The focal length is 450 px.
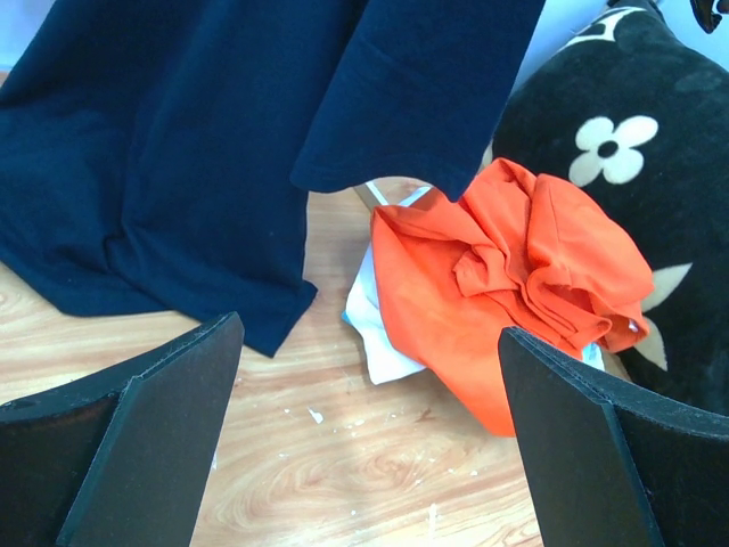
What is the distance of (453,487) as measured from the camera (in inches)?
16.48

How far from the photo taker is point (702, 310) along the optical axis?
506mm

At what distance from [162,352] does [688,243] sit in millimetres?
589

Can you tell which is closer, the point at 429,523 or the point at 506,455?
the point at 429,523

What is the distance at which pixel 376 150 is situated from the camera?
28.0 centimetres

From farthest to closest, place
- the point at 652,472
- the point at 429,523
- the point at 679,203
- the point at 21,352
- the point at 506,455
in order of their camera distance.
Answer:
the point at 679,203 → the point at 506,455 → the point at 429,523 → the point at 21,352 → the point at 652,472

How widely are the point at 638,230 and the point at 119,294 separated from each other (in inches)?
23.20

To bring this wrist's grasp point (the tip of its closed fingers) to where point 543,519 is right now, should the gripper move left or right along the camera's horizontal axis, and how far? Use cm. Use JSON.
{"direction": "right", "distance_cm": 4.4}

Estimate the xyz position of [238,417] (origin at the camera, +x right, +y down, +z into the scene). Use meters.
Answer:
(-0.114, 0.121, 0.382)

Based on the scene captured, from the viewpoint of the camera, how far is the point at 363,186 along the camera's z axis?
0.63 metres

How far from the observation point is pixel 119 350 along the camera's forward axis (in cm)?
37.7

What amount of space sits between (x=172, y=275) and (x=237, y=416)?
5.78 inches

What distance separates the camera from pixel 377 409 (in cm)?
43.8

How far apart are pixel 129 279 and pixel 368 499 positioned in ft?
0.95

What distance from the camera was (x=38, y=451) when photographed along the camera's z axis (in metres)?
0.06

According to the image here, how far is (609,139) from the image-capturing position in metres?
0.59

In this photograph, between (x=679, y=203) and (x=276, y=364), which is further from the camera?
(x=679, y=203)

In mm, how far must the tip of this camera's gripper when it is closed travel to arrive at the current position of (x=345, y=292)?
367

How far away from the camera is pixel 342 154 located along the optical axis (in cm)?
28.0

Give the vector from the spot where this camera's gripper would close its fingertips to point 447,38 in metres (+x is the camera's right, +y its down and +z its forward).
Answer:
(0.042, -0.148, 0.090)

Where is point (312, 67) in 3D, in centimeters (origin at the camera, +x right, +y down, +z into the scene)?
(-3.9, -13.8, 29.0)

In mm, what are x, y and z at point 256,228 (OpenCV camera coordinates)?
(-103, -44, 399)

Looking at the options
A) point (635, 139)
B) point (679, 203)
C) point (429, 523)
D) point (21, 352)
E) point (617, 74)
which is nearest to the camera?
point (21, 352)

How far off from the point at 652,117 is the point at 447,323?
424mm

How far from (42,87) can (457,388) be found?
450 mm

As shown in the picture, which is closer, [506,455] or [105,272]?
[105,272]

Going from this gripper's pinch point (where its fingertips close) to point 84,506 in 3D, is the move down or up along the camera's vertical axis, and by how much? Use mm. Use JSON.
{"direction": "down", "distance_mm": 18}
